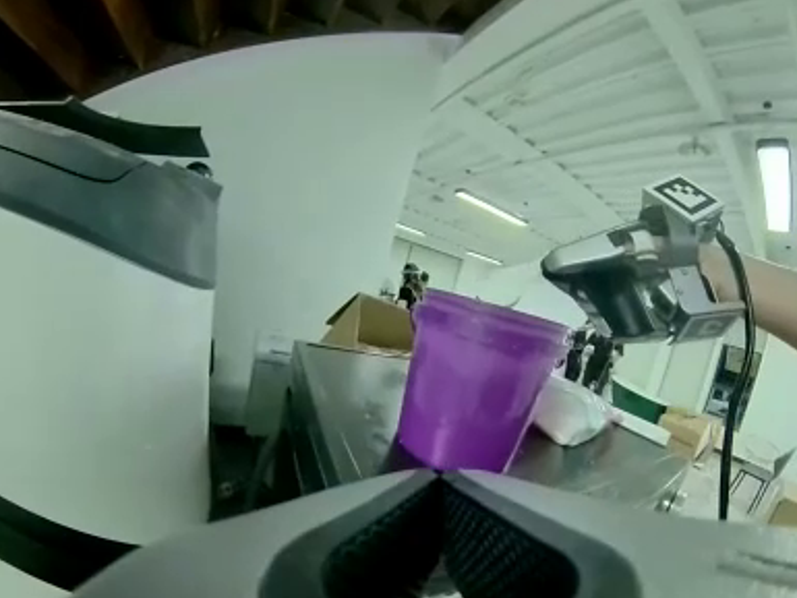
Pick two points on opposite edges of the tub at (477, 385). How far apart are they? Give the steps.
True size ~ 12.5 cm
Opposite edges: (409, 371), (532, 406)
Size in the image = sqrt((532 - 409)**2 + (406 - 371)**2) = 128 px
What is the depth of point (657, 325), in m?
0.26
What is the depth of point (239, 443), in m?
1.35
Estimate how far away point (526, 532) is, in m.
0.07
